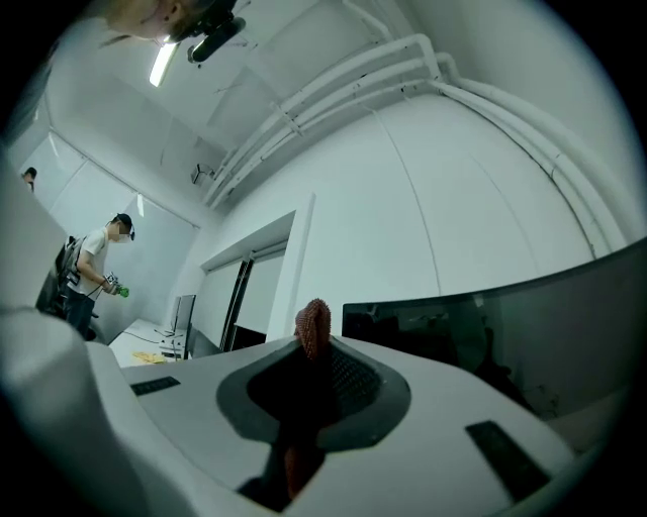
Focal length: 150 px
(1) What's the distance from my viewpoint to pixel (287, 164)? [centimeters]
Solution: From where the picture was taken, pixel (287, 164) is about 150.6cm away.
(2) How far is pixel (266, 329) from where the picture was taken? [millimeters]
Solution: From the viewpoint of this photo, pixel (266, 329) is 837mm away.
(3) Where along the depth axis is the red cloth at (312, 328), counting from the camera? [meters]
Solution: The distance from the camera to the red cloth at (312, 328) is 0.089m.
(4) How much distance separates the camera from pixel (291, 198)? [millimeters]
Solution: Seen from the camera, pixel (291, 198) lies at a depth of 994mm.
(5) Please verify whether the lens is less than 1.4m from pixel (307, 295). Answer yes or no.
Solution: yes
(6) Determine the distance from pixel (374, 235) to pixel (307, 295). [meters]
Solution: A straight line from pixel (374, 235) to pixel (307, 295) would be 0.312m long.
